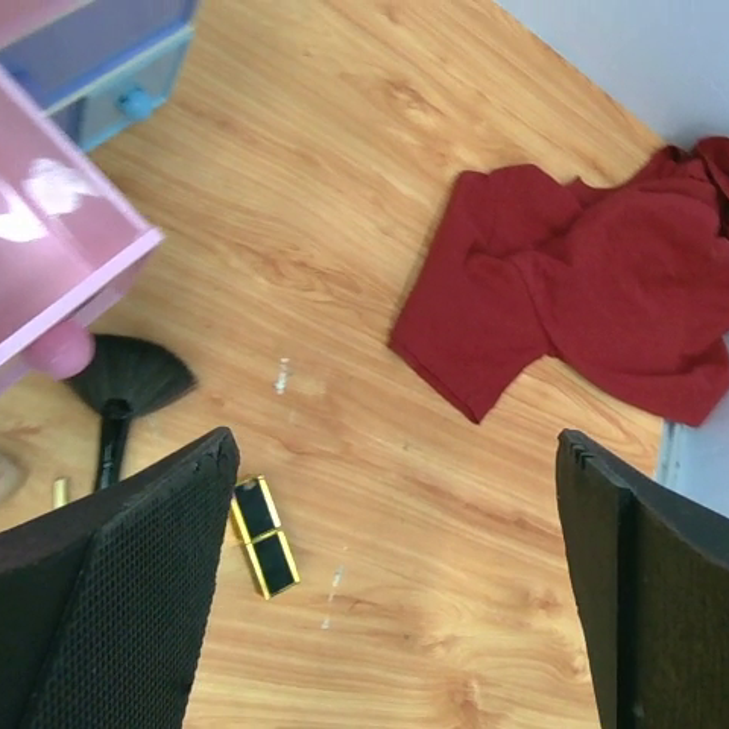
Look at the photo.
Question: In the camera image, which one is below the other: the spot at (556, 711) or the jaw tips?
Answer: the spot at (556, 711)

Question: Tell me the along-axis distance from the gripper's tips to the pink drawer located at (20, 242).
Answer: 9.7 centimetres

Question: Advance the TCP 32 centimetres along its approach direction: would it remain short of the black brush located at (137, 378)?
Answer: no

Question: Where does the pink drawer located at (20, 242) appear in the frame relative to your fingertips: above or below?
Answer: above

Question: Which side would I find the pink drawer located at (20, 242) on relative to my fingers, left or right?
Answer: left

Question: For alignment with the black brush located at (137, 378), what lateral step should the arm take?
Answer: left 16.4 centimetres

